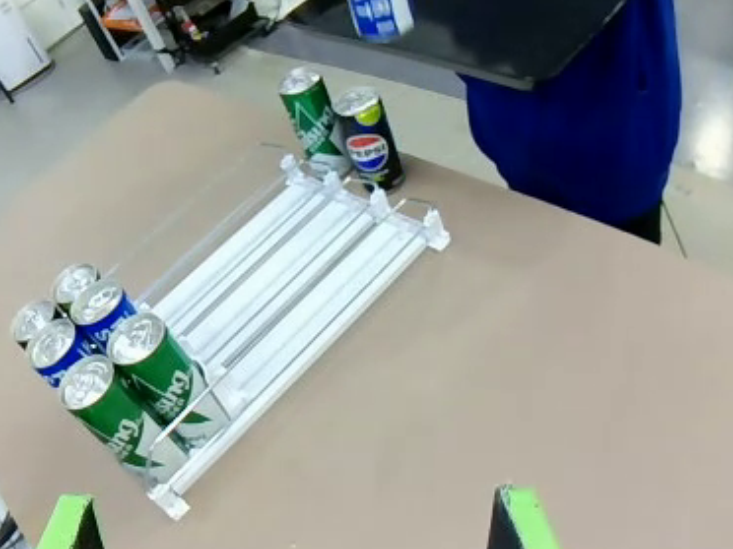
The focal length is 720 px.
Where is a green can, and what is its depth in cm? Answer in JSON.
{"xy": [150, 361], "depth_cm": 54.2}
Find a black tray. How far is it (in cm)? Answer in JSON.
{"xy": [505, 8], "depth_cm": 74.4}
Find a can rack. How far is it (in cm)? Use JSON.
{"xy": [292, 268], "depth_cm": 75.2}
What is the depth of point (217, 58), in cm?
325.0
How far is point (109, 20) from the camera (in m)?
3.341
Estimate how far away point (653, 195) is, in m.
0.891
